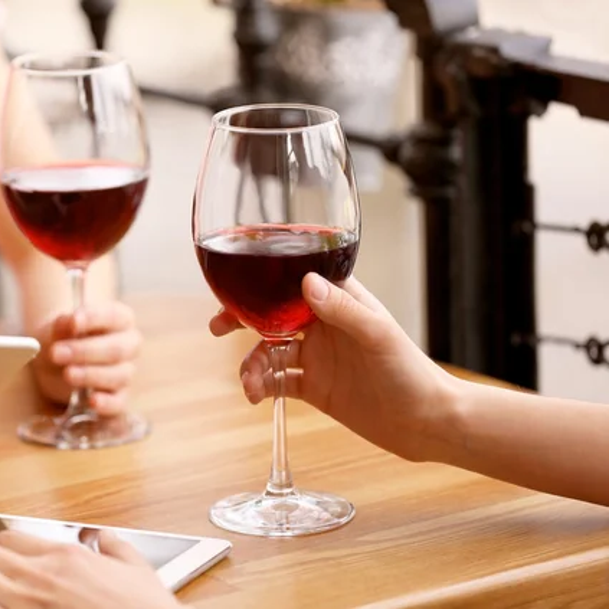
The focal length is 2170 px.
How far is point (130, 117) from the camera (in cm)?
124.9
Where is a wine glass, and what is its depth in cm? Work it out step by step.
Location: (267, 264)
Opposite edges: (275, 104), (280, 536)
Size in pixels = √((280 - 275)² + (536 - 104)²) = 432 px
Real size ≈ 20.9 cm
Depth = focal length · real size / size in pixels = 2170 · 20.9 / 432 = 105.0 cm
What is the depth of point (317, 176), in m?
1.04
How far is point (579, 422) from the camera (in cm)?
106.3
